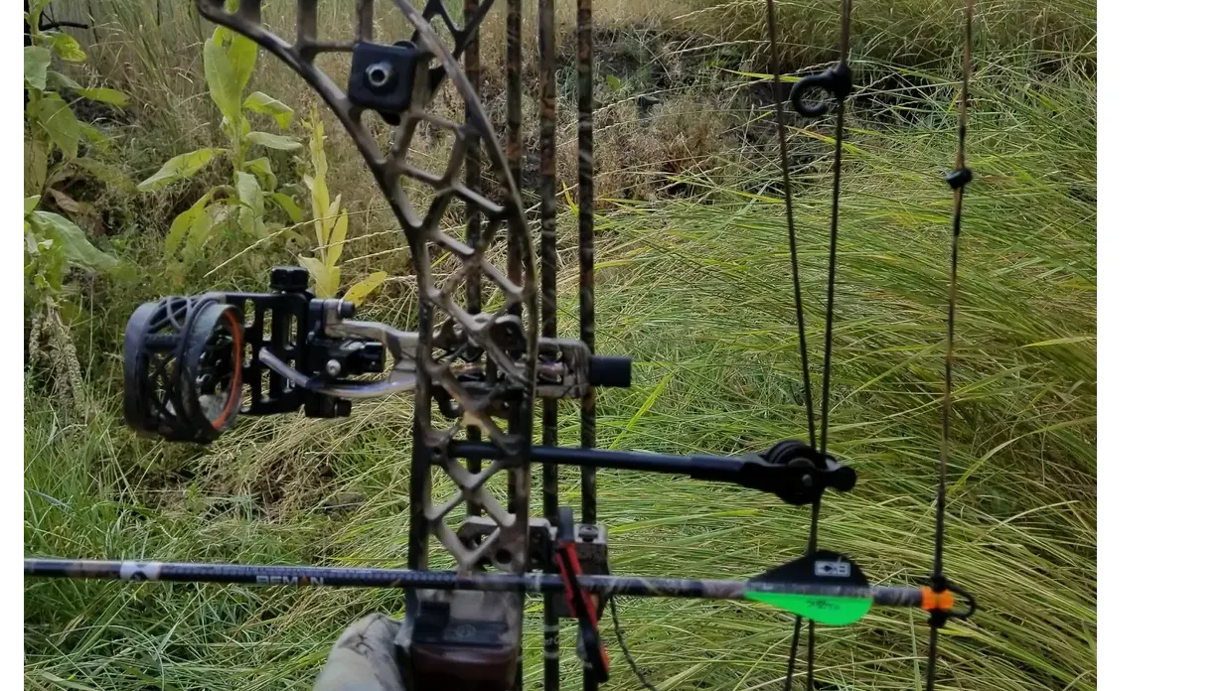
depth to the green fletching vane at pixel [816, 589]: 0.543 meters
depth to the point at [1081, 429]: 0.820 meters
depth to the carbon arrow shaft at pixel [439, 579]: 0.552 meters
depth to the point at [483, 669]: 0.555 meters
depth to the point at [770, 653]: 0.807 meters
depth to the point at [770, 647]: 0.809 meters
